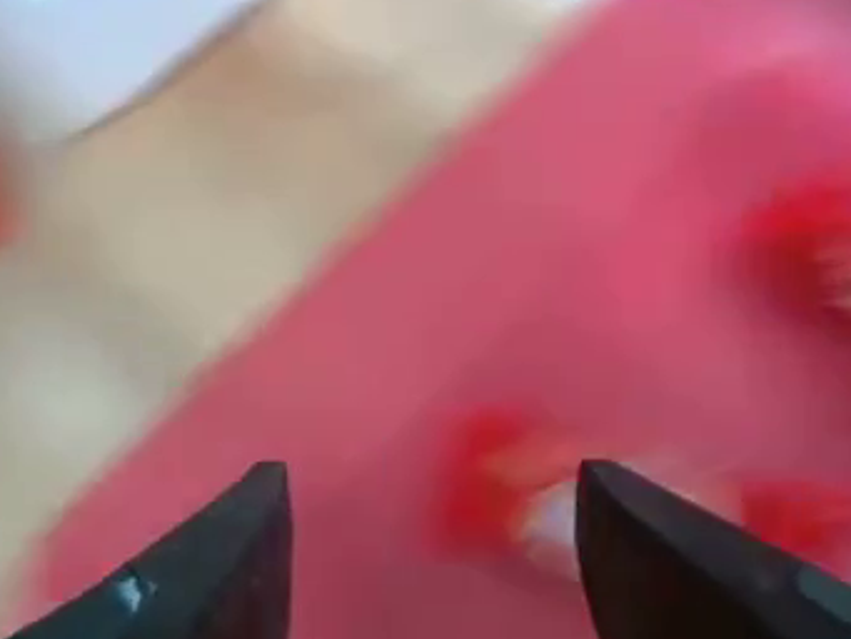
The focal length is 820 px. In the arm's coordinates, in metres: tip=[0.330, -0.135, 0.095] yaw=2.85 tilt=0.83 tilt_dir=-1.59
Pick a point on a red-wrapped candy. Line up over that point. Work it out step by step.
Red-wrapped candy: pixel (520, 485)
Going straight down, the gripper lands at: (536, 607)
Error right in the image ≈ -0.001 m
Error up in the image ≈ 0.029 m
Image right, in the arm's axes = (cos(yaw), sin(yaw)) = (cos(2.85), sin(2.85)) = (-0.958, 0.287)
Image up, in the arm's axes = (-sin(yaw), cos(yaw)) = (-0.287, -0.958)
Move = error right * image right + error up * image up = -0.001 * (-0.958, 0.287) + 0.029 * (-0.287, -0.958) = (-0.007, -0.028) m
Goal = tip + move = (0.330, -0.135) + (-0.007, -0.028) = (0.323, -0.163) m
Length of the move = sqrt((-0.007)^2 + (-0.028)^2) = 0.029 m
Lined up before moving (within 0.02 m)? 0.029 >= 0.02, so no
